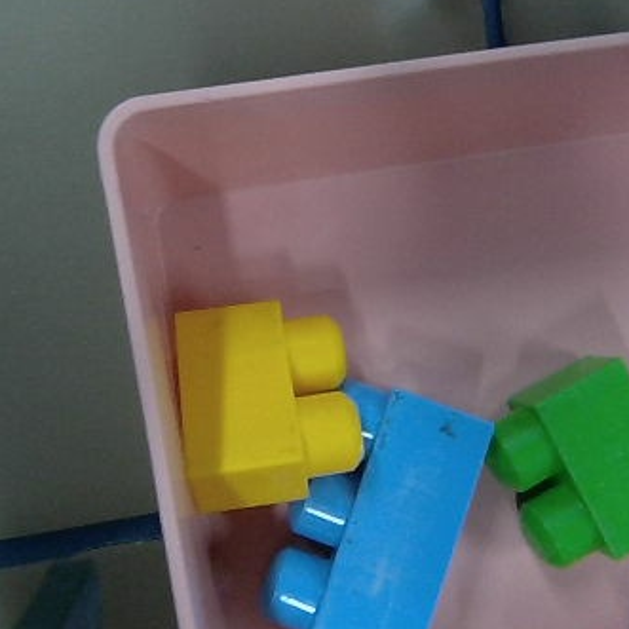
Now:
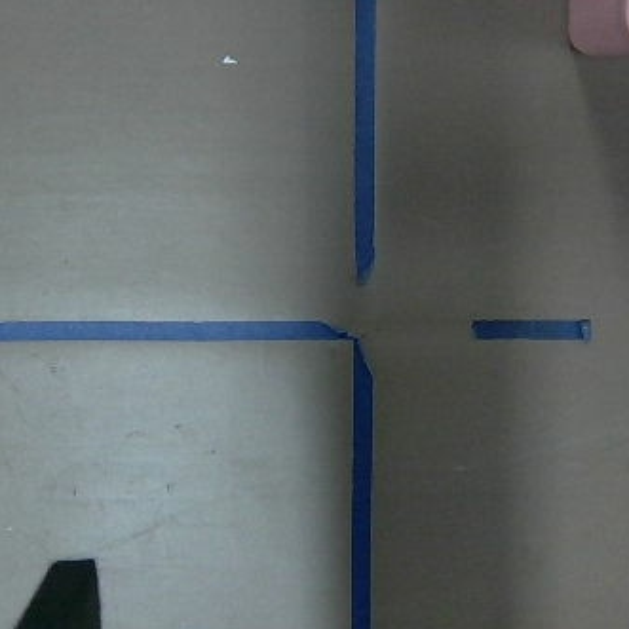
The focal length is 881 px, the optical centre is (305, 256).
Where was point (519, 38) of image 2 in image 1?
out of view
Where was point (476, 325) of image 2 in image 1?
out of view
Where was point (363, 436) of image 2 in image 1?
out of view
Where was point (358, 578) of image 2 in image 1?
out of view
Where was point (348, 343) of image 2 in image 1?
out of view
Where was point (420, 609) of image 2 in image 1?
out of view
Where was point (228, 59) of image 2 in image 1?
out of view
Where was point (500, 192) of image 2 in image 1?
out of view
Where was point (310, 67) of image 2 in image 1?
out of view
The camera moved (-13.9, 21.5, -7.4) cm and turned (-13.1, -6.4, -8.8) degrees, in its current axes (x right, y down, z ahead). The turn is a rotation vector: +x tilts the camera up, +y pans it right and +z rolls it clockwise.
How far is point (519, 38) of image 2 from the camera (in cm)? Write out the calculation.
In image 1: out of view, so can't triangulate
Depth by eye ~ 43.4 cm
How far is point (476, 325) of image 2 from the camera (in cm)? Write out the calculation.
In image 1: out of view, so can't triangulate
Depth by eye ~ 45.2 cm
